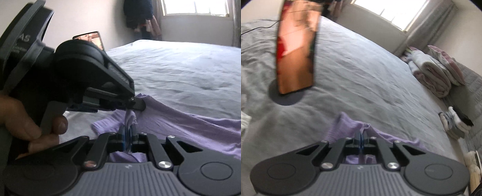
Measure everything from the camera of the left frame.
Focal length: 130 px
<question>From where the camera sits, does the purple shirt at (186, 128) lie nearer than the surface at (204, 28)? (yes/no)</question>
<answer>Yes</answer>
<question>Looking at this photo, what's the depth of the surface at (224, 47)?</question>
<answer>87.7 cm</answer>
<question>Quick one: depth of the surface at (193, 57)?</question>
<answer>61.1 cm</answer>
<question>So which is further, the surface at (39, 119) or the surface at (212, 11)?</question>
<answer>The surface at (212, 11)</answer>
